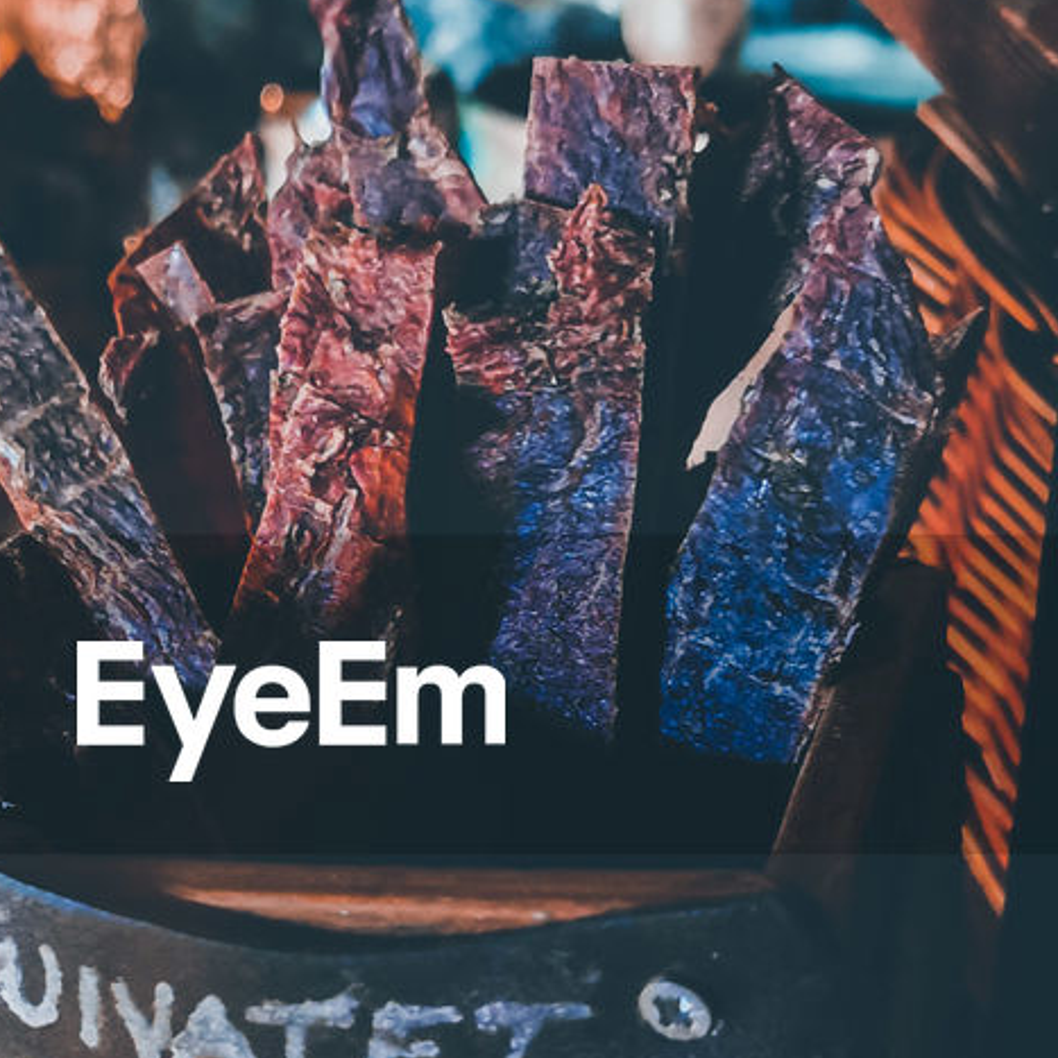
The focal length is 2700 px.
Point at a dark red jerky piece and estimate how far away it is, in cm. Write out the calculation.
Position in the image: (800, 463)
Edges: (741, 753), (868, 143)
Span in pixels = sqrt((868 - 741)^2 + (753 - 143)^2) = 623 px
Real span ≈ 9.4 cm
Distance = focal length * real span / span in pixels = 2700 * 9.4 / 623 = 40.7 cm
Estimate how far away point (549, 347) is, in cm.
42.0
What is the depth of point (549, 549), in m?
0.424
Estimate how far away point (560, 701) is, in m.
0.427
